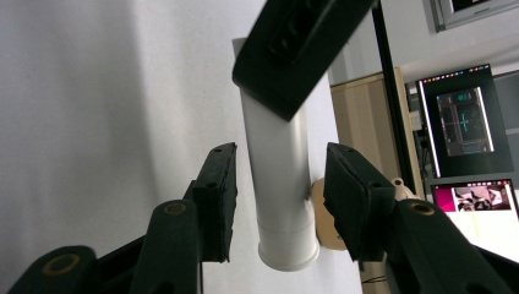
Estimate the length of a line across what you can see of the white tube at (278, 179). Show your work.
Real span ≈ 2.0 cm
Edges: (253, 182), (309, 176)
Span in pixels = √((309 − 253)² + (182 − 176)²) = 56 px
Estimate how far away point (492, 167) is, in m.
1.477
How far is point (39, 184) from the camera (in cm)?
8.6
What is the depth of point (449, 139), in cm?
156.2
